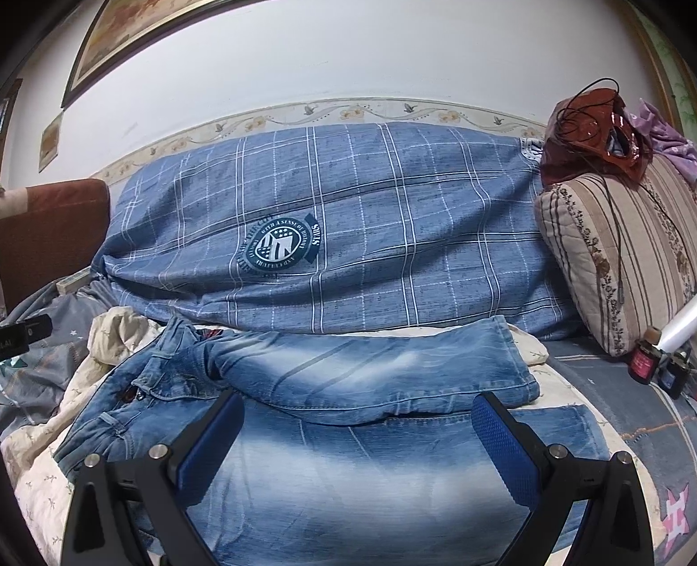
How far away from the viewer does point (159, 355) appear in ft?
1.16

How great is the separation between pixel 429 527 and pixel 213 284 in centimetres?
49.6

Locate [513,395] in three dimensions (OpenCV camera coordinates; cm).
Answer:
(18.0, 11.8, 24.3)

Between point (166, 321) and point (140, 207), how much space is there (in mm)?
286

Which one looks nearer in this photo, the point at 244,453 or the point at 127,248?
the point at 244,453

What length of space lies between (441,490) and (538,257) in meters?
0.46

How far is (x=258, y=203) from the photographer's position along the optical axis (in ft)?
1.68

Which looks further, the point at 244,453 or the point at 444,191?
the point at 444,191

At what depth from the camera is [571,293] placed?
1.249ft

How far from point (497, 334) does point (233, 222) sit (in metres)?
0.51

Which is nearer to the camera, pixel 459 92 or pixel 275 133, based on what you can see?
pixel 275 133

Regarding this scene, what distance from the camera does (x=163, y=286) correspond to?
0.47 metres

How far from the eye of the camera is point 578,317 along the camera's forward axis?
1.390ft

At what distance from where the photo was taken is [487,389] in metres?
0.25

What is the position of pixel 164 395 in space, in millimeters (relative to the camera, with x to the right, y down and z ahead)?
(-253, 144, 290)

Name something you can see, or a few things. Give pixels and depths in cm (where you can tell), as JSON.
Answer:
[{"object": "jeans", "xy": [373, 479], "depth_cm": 18.7}, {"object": "quilt", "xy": [373, 219], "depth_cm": 49.9}, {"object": "reddish-brown bag", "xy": [588, 129]}]

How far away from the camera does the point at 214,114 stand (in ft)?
2.36

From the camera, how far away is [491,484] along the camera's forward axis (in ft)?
0.52
